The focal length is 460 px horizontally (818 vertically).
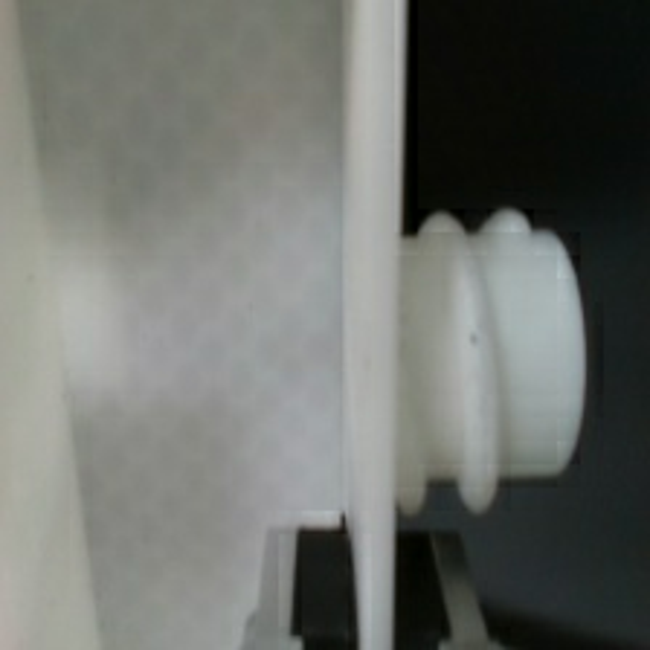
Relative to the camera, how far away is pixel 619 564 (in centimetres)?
12.3

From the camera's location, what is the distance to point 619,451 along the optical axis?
116 mm

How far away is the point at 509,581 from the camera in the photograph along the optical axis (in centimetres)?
12.2

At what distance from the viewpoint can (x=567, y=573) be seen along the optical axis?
0.123 metres

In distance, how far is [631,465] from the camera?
117mm

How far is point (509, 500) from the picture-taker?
11.9cm

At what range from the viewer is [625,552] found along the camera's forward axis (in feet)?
0.400
